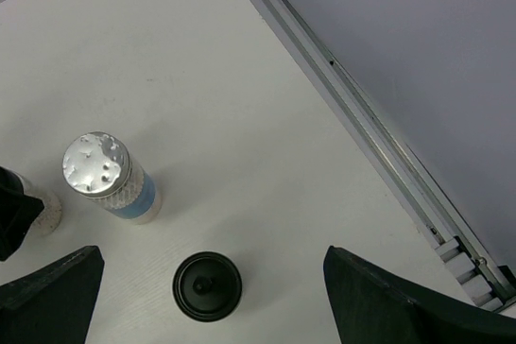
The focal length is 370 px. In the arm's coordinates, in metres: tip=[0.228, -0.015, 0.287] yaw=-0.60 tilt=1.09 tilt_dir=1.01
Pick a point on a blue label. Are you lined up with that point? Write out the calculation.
Blue label: at (145, 199)
Spot straight below the gripper: (229, 273)
Error right in the picture ≈ -0.090 m
Error up in the picture ≈ 0.078 m
Picture right, in the arm's axes = (cos(yaw), sin(yaw)) = (cos(-0.60), sin(-0.60)) = (0.825, -0.565)
Picture up, in the arm's axes = (-sin(yaw), cos(yaw)) = (0.565, 0.825)
Move = error right × picture right + error up × picture up = -0.090 × (0.825, -0.565) + 0.078 × (0.565, 0.825) = (-0.030, 0.115) m
Goal = tip + move = (0.228, -0.015) + (-0.030, 0.115) = (0.198, 0.100) m
Distance to move = √((-0.030)² + 0.115²) = 0.119 m
Lined up (within 0.02 m)? 0.119 ≥ 0.02, so no
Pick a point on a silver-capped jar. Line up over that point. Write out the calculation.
Silver-capped jar: at (101, 170)
Spot straight below the gripper: (229, 273)
Error right in the picture ≈ -0.105 m
Error up in the picture ≈ 0.084 m
Picture right, in the arm's axes = (cos(yaw), sin(yaw)) = (cos(-0.60), sin(-0.60)) = (0.825, -0.565)
Picture up, in the arm's axes = (-sin(yaw), cos(yaw)) = (0.565, 0.825)
Move = error right × picture right + error up × picture up = -0.105 × (0.825, -0.565) + 0.084 × (0.565, 0.825) = (-0.039, 0.129) m
Goal = tip + move = (0.228, -0.015) + (-0.039, 0.129) = (0.189, 0.114) m
Distance to move = √((-0.039)² + 0.129²) = 0.135 m
Lined up before the move (within 0.02 m)? 0.135 ≥ 0.02, so no
